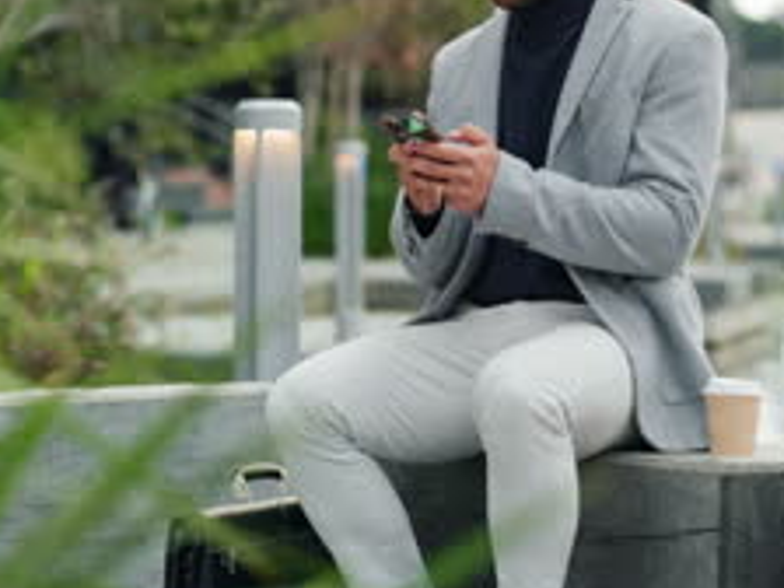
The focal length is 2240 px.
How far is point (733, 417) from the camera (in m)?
3.125
